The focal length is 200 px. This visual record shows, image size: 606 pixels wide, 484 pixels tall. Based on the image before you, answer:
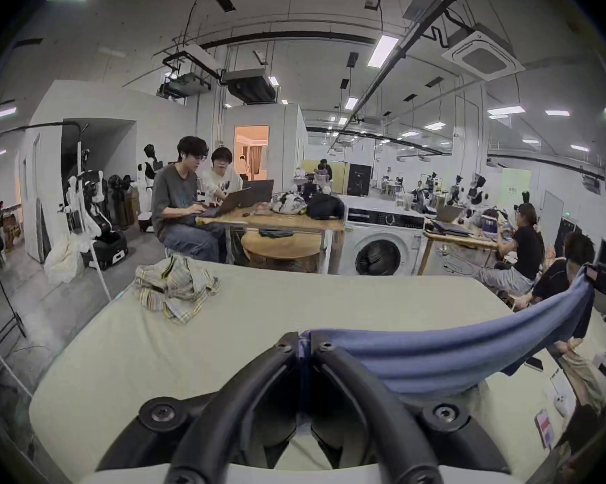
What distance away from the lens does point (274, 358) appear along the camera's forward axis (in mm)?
79

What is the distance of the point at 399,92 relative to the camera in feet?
18.908

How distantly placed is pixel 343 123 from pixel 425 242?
7.319 m

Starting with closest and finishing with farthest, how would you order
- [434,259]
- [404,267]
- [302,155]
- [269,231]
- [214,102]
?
[404,267] → [269,231] → [434,259] → [214,102] → [302,155]

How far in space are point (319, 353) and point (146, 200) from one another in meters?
4.099

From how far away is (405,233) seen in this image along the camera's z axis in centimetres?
123.7

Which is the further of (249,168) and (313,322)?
(249,168)

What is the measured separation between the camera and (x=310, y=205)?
52.64 inches

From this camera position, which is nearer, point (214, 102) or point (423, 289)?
point (423, 289)

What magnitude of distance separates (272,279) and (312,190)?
1.776m

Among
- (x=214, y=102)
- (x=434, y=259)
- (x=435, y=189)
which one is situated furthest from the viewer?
(x=435, y=189)

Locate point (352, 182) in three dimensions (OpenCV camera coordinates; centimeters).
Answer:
(187.3, -225.8, 704.2)

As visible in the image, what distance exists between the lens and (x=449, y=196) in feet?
13.900

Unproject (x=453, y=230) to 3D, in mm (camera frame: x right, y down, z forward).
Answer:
(1163, -97, 1229)

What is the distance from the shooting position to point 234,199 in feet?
4.190

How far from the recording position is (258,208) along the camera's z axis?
1407mm

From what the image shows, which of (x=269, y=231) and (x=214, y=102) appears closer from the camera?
(x=269, y=231)

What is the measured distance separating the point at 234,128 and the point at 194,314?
6140mm

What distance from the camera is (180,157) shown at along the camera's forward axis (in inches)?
48.09

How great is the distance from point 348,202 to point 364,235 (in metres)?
0.284

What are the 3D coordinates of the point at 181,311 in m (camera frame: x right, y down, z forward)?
(-0.416, 0.236, 0.564)

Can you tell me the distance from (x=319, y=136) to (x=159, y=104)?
575.0 centimetres

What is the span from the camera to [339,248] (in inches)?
53.04
